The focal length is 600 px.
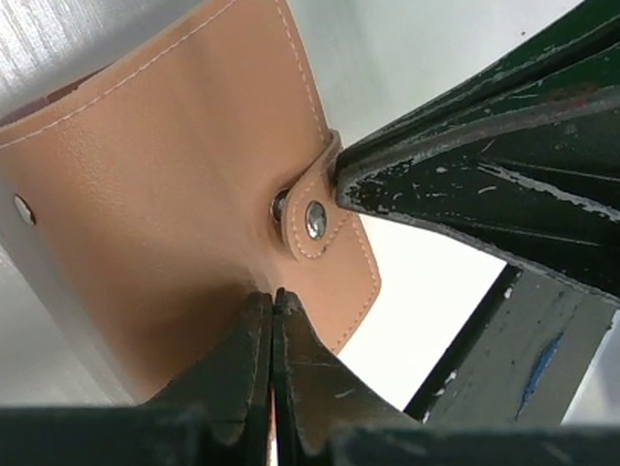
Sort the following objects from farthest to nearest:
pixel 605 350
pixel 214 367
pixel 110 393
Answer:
pixel 605 350, pixel 110 393, pixel 214 367

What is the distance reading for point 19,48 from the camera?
0.115 meters

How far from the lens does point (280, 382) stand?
0.292ft

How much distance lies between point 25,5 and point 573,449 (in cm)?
12.2

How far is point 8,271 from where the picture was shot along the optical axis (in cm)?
11.9

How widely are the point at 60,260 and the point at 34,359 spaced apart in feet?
0.087

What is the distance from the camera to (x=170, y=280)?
0.421 feet

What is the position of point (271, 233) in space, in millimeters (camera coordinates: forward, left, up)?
(149, 10, 0)

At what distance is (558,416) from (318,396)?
1.048 feet

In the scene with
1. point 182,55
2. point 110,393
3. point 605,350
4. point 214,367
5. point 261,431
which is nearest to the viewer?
point 261,431

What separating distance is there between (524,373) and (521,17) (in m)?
0.175

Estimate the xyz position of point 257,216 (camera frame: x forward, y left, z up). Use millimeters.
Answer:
(144, 13, 4)

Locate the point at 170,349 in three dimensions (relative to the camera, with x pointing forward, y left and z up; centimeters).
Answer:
(13.3, 3.2, -2.6)

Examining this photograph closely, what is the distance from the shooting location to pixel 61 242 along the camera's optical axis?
0.113 meters

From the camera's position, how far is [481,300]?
0.276 meters

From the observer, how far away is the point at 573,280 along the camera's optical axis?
151 mm

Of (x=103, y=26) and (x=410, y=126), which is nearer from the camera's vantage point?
(x=103, y=26)

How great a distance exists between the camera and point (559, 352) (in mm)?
343

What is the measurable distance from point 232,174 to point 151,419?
106 mm

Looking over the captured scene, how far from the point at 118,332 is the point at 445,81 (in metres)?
0.160

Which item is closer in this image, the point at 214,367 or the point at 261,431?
the point at 261,431

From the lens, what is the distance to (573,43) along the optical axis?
13.1 centimetres

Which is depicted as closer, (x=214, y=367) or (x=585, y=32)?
(x=214, y=367)
